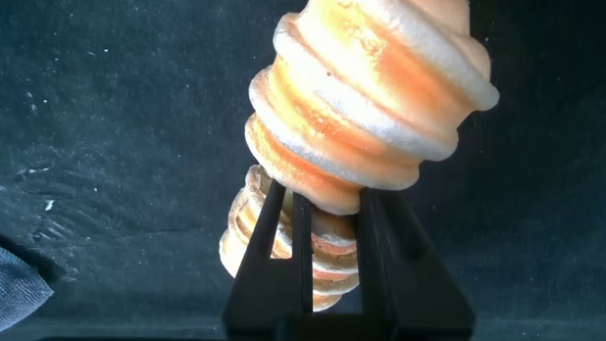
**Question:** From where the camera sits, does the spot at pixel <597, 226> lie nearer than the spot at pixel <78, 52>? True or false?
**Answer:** false

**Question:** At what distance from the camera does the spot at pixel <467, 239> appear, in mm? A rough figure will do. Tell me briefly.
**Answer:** Looks like 146 millimeters.

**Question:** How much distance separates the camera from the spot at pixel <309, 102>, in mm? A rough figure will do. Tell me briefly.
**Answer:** 84 millimeters or so.

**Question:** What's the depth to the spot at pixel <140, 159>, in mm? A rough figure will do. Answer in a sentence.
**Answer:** The camera is 131 millimeters from the spot at pixel <140, 159>.

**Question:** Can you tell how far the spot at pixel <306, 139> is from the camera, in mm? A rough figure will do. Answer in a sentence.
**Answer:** The depth is 85 millimeters.

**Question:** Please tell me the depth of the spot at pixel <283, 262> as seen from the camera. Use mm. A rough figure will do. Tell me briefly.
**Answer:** Maybe 82 millimeters.

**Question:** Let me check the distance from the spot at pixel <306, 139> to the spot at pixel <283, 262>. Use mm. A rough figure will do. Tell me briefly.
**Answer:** Estimated: 33 millimeters.

